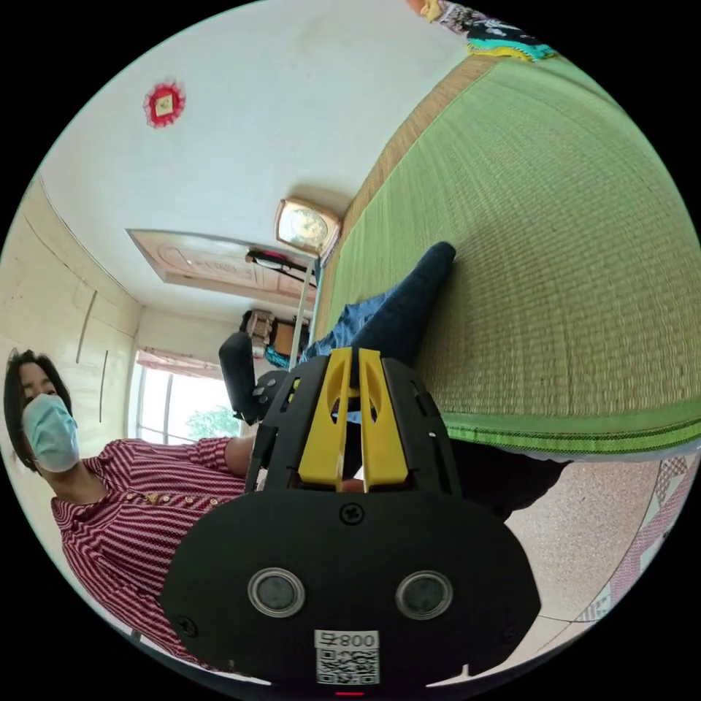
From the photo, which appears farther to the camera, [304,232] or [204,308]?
[204,308]

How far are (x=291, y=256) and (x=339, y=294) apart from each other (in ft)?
3.215

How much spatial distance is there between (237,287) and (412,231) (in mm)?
2628

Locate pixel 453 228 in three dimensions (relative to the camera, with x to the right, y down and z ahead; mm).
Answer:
(188, -248, 317)

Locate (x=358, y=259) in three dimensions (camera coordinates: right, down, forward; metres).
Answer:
(0.017, -0.412, 0.787)

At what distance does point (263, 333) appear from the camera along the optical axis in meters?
2.718

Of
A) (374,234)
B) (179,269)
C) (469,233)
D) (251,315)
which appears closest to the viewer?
(469,233)

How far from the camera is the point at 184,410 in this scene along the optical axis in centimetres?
311.3

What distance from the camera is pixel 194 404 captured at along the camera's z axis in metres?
3.185

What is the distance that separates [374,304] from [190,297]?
3253 mm

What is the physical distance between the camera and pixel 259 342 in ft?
8.881

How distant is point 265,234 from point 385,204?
3.941 ft

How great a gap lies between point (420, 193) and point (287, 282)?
2.055 m

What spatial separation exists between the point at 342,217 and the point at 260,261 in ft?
2.801

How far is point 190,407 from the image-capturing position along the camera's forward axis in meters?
3.160

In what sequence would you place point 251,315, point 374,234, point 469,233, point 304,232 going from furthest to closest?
point 251,315 → point 304,232 → point 374,234 → point 469,233

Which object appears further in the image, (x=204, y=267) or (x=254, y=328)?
(x=254, y=328)

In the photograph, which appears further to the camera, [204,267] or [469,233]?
[204,267]

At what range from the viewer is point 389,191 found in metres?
0.594

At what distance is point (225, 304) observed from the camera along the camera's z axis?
8.679 feet

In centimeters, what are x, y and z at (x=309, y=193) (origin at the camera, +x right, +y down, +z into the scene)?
(-27.6, -101.0, 99.5)

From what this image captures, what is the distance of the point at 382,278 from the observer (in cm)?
56.7

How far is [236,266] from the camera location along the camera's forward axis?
73.50 inches
